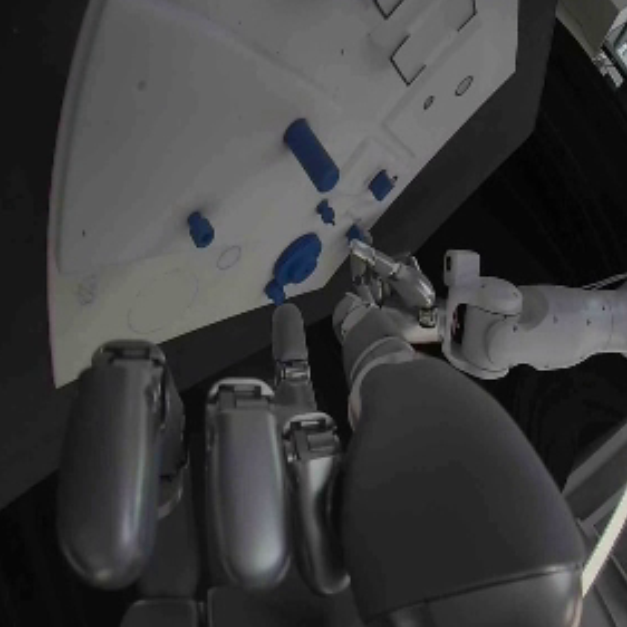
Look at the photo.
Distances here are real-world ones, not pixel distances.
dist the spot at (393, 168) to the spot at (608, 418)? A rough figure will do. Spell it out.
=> One hundred forty-seven centimetres
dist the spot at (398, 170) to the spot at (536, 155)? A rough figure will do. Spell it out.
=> One hundred thirty-one centimetres
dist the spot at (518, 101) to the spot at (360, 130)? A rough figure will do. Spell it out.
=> Thirty-six centimetres
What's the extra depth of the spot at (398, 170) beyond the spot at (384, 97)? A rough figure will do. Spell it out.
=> Eleven centimetres
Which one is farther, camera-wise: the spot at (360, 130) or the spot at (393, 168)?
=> The spot at (393, 168)
